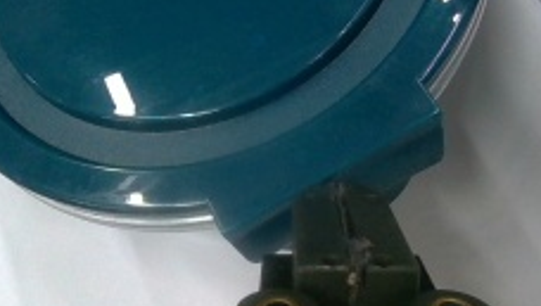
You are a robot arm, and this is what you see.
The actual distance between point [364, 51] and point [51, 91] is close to 7.1 cm.
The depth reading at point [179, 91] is 10.9 cm.
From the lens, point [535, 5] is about 17.9 cm away.
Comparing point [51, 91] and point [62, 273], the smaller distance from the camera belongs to point [51, 91].
